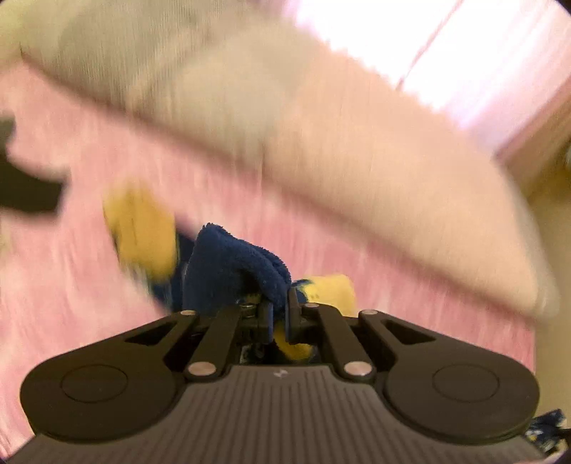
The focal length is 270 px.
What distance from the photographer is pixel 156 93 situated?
341 millimetres

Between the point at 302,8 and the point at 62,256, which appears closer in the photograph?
the point at 62,256

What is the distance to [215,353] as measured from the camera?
68 mm

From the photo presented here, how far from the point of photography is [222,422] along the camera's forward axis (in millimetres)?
45

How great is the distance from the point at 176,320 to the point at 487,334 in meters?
0.781

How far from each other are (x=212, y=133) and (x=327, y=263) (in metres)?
0.274

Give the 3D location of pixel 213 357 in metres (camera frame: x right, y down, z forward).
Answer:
(-0.019, 0.033, 0.066)

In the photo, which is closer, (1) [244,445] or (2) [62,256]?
(1) [244,445]

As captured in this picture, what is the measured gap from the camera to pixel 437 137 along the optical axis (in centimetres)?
68.3

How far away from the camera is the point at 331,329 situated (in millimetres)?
81

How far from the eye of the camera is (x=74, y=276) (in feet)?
0.875

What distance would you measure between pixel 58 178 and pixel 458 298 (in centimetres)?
86.1

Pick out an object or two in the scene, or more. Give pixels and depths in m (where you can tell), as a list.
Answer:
- pink rose blanket (64, 271): 0.262 m
- yellow cuff (143, 232): 0.308 m
- long beige bolster (321, 125): 0.433 m
- navy fleece garment (228, 264)

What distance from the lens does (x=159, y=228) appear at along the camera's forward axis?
32.0 centimetres

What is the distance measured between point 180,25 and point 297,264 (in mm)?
574

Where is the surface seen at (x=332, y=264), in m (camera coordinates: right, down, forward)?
(0.084, 0.045, 0.437)

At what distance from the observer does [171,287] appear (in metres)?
0.301

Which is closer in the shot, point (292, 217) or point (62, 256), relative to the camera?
point (62, 256)
